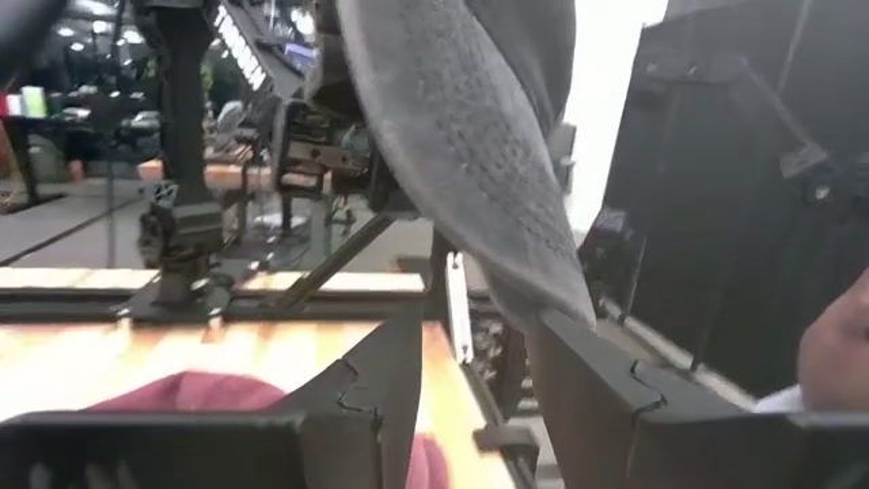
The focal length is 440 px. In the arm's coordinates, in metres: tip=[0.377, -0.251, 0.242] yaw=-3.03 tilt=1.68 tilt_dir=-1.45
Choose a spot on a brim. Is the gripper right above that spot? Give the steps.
Brim: at (467, 150)
Where the gripper would land: (478, 325)
Gap right in the image ≈ -0.006 m
Gap up in the image ≈ 0.009 m
Image right, in the arm's axes = (cos(yaw), sin(yaw)) = (cos(-3.03), sin(-3.03)) = (-0.994, -0.111)
Image up, in the arm's axes = (-sin(yaw), cos(yaw)) = (0.111, -0.994)
Move = gap right × image right + gap up × image up = -0.006 × (-0.994, -0.111) + 0.009 × (0.111, -0.994) = (0.007, -0.008) m
Goal = tip + move = (0.377, -0.251) + (0.007, -0.008) = (0.384, -0.259) m
Distance to move = √(0.007² + (-0.008)²) = 0.011 m
Lined up (within 0.02 m)? 0.011 < 0.02, so yes
